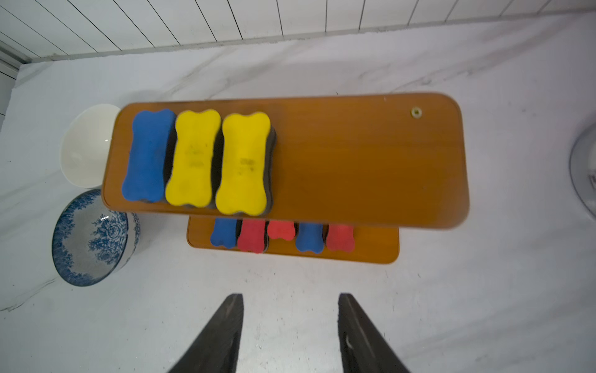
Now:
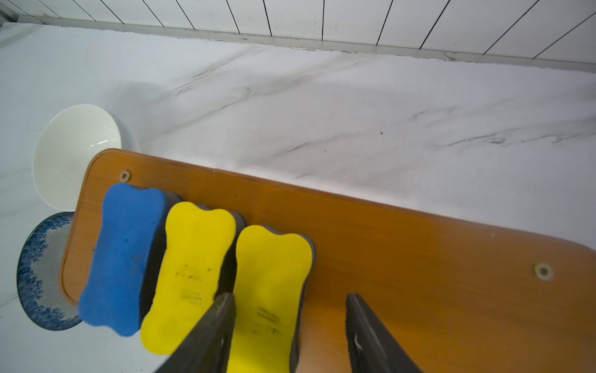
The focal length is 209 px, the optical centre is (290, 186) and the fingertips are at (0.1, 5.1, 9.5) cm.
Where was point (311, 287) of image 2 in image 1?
[278, 158]
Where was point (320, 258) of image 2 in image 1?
[279, 138]
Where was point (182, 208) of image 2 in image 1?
[185, 115]
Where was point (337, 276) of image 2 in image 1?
[292, 146]
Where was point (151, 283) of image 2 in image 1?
[169, 163]
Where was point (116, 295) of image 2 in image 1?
[147, 176]
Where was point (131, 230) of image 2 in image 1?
[153, 135]
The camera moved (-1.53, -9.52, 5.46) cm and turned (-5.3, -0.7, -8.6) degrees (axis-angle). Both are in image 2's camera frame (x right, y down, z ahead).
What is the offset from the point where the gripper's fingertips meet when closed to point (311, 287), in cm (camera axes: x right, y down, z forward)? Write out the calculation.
Match in image 1: (278, 158)
Lens distortion: small
Corrected for the turn = (278, 158) rotated by (5.3, 0.7, 8.6) degrees = (286, 137)
Shift in y = 137 - 287 = -150 px
Pixels from centre = 137 - 186 = -49 px
Depth = (focal length * move down - pixels from centre * move ahead) / shift = (209 * (-9.52) - (-49) * 5.46) / (-150) = (-1989.68 - (-267.54)) / (-150) = -1722.14 / (-150) = 11.5 cm
Right of the camera: about 1.2 cm
Down from the camera: about 5.2 cm
Offset = (right, down, depth) - fingertips = (1.2, 5.2, 11.5) - (0.1, 5.1, 9.5) = (1.1, 0.1, 2.0) cm
Between the fingers? no
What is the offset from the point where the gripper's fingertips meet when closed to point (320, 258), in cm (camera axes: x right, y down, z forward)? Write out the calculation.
Match in image 1: (279, 138)
Lens distortion: small, but non-square pixels can throw off triangulation
Depth by eye: about 11.6 cm
Right of the camera: about 1.7 cm
Down from the camera: about 3.7 cm
Offset = (right, down, depth) - fingertips = (1.7, 3.7, 11.6) - (0.1, 5.1, 9.5) = (1.6, -1.4, 2.1) cm
Between the fingers? no
